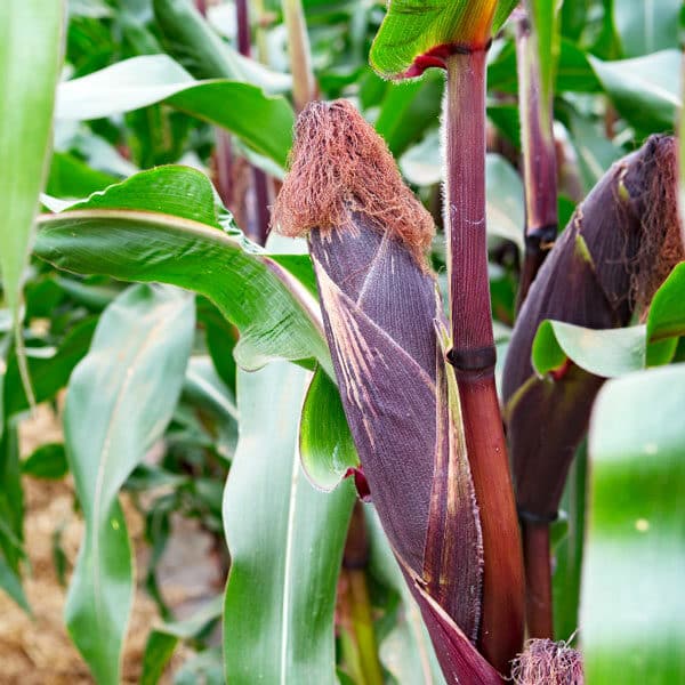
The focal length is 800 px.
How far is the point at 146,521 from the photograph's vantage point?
1438mm

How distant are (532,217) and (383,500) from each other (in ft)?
0.84

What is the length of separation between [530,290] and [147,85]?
305 millimetres

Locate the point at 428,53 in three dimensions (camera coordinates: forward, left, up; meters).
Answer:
(0.32, -0.04, 0.12)

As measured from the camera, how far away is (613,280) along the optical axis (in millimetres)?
462

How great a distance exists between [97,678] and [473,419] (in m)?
0.41

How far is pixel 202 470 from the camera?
4.98ft

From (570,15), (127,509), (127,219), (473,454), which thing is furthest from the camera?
(127,509)

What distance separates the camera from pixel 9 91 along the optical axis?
210 mm

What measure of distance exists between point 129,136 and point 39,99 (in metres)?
1.29

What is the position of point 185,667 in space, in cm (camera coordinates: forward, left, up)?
(102, 20, -42)

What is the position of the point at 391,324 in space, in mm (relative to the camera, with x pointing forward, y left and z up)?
(344, -21, 8)

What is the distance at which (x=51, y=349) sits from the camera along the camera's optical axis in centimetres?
92

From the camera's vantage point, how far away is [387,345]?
0.34 m

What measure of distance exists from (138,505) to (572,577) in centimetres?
105

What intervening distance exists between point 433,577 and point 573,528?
0.37 metres

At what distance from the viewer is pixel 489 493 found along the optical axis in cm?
34

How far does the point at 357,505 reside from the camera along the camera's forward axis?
26.1 inches

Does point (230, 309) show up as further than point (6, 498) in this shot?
No

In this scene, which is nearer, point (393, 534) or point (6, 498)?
point (393, 534)

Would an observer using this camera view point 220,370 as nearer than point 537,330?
No

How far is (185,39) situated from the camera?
2.34 feet

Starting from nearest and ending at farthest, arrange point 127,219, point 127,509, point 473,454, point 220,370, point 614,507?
1. point 614,507
2. point 473,454
3. point 127,219
4. point 220,370
5. point 127,509
